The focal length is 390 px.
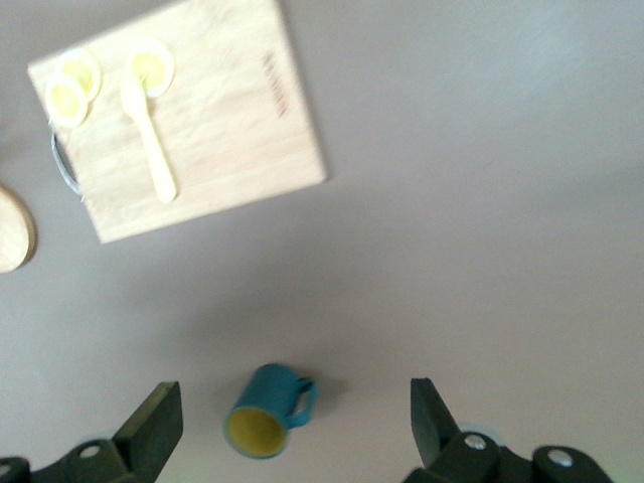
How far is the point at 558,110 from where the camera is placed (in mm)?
414

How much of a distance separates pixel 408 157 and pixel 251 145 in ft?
0.617

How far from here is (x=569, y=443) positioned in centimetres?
52.4

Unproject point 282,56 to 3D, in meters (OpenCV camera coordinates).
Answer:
(-0.047, -0.209, 0.435)

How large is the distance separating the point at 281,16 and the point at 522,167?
1.056 ft

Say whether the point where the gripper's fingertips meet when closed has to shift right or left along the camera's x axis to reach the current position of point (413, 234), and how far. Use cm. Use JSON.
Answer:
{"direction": "right", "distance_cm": 12.1}

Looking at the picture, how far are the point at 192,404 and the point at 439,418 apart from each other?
60.3cm

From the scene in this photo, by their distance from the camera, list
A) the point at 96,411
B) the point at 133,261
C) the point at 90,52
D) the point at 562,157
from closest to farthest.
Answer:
the point at 562,157
the point at 90,52
the point at 133,261
the point at 96,411

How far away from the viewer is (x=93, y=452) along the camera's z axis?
0.102 meters

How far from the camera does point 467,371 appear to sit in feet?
1.715

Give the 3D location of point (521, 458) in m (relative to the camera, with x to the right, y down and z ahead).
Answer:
(0.054, 0.059, 0.106)

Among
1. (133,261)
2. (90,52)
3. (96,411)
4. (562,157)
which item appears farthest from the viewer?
(96,411)

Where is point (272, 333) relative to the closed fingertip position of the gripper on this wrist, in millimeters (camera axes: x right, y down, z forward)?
(-65, 71, 398)

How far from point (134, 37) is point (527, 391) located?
2.187 feet

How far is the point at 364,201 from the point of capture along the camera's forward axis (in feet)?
1.582

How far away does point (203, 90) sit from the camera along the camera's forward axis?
18.07 inches

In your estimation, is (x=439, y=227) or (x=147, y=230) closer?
(x=439, y=227)

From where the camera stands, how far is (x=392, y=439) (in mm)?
577

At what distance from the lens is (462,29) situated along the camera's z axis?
0.409 m

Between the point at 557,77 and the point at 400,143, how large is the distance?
0.569ft

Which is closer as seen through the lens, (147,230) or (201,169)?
(201,169)

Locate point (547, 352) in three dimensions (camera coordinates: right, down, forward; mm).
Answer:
(286, 140, 494)

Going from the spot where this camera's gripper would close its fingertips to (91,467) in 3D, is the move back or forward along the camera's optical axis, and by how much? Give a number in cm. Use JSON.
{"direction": "back", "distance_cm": 6.7}

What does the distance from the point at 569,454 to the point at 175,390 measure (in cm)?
12.7

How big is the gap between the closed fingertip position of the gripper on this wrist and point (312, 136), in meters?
0.349

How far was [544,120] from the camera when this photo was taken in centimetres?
41.9

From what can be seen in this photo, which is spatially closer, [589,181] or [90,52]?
[589,181]
